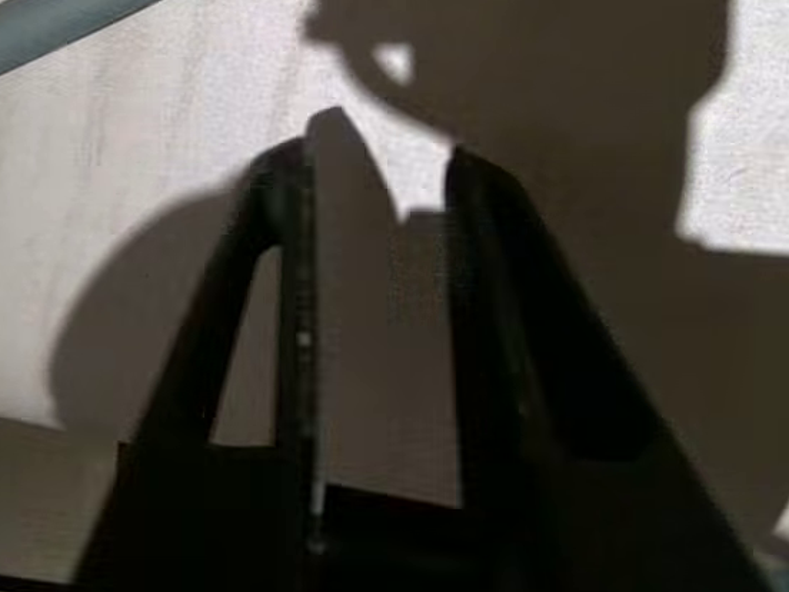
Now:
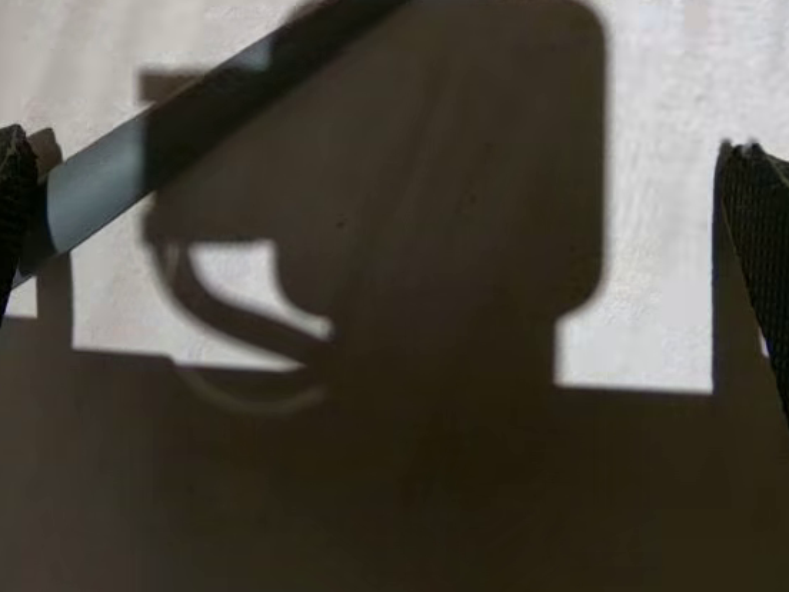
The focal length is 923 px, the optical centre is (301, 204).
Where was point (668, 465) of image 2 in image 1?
[574, 195]
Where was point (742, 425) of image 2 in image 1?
[637, 156]
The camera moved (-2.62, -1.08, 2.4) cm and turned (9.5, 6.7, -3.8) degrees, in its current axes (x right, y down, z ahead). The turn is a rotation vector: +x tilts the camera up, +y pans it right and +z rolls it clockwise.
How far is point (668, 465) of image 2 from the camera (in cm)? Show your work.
In image 1: (574, 195)
Lens distortion: small
Without the rotation = (574, 195) rotated by (-9.5, -6.7, 3.8) degrees = (458, 362)
Shift in x = 458 − 668 = -210 px
Pixels from centre = 458 − 301 = 157 px
Depth = (focal length × move right − pixels from centre × move ahead) / shift = (923 × (-2.62) − 157 × 2.4) / (-210) = (-2418.26 − 376.8) / (-210) = -2795.06 / (-210) = 13.3 cm
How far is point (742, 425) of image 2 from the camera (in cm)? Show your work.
In image 1: (637, 156)
Lens distortion: small
Without the rotation = (637, 156) rotated by (-9.5, -6.7, 3.8) degrees = (518, 327)
Shift in x = 518 − 742 = -224 px
Pixels from centre = 518 − 301 = 217 px
Depth = (focal length × move right − pixels from centre × move ahead) / shift = (923 × (-2.62) − 217 × 2.4) / (-224) = (-2418.26 − 520.8) / (-224) = -2939.06 / (-224) = 13.1 cm
